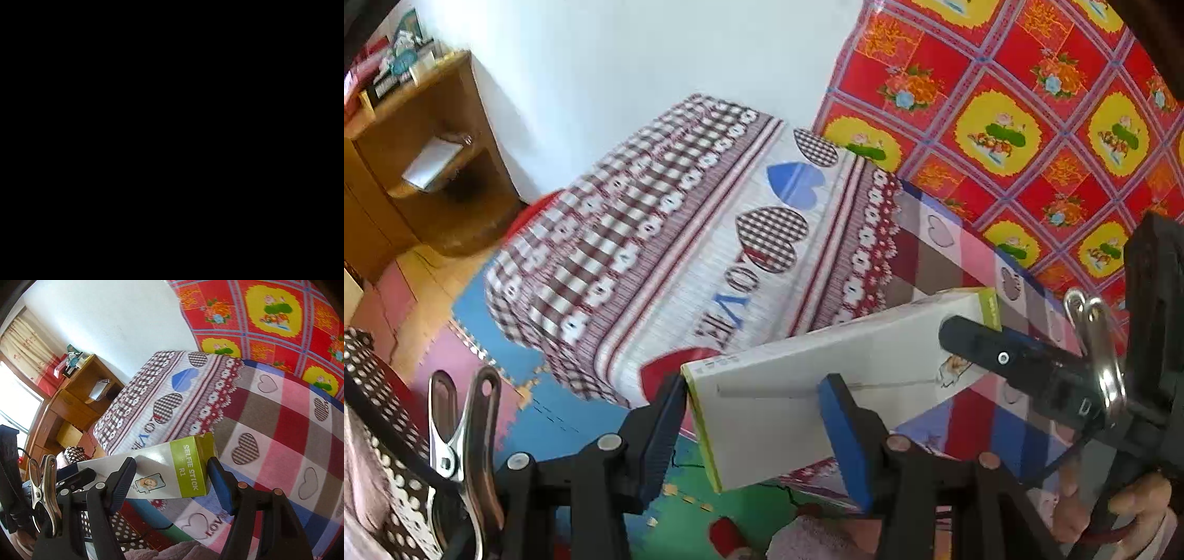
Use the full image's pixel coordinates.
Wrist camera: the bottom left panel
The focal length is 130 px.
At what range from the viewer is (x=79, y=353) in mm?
1055

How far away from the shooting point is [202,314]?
0.725 feet

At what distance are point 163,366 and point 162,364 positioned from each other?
0.052 feet

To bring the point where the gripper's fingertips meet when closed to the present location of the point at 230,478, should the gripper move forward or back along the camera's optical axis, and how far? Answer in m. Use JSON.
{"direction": "back", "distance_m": 0.049}

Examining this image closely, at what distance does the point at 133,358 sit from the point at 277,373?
67.1cm

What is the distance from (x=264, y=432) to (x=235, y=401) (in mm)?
85

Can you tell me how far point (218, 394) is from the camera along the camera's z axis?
0.871 ft

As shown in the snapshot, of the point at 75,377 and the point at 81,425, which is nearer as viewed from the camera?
the point at 75,377

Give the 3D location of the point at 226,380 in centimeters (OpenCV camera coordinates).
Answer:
(12.3, -10.0, 27.3)

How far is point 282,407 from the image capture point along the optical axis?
191mm

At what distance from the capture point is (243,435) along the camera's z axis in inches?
8.11

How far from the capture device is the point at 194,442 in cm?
10.3

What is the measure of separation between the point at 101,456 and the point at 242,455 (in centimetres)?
163.5

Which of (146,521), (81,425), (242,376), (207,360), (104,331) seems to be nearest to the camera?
(242,376)

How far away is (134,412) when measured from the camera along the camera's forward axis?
1.132ft

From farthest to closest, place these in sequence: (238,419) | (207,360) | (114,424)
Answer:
(114,424), (207,360), (238,419)

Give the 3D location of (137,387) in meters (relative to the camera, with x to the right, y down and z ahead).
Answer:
(-0.111, -0.117, 0.396)

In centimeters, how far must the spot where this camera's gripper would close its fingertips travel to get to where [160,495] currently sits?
3.7

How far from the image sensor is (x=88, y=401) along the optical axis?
1.279m

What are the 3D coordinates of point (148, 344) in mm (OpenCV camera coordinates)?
(-96, -325, 461)

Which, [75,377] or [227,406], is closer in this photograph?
[227,406]

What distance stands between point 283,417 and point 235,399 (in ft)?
0.350

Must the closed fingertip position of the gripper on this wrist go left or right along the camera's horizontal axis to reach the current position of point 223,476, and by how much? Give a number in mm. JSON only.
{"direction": "right", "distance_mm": 35}

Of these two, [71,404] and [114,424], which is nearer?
[114,424]

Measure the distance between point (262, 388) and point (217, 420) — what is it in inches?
5.01

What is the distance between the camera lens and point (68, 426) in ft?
5.735

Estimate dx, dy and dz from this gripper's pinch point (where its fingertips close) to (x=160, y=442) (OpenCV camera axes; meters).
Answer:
(-0.024, 0.000, 0.139)
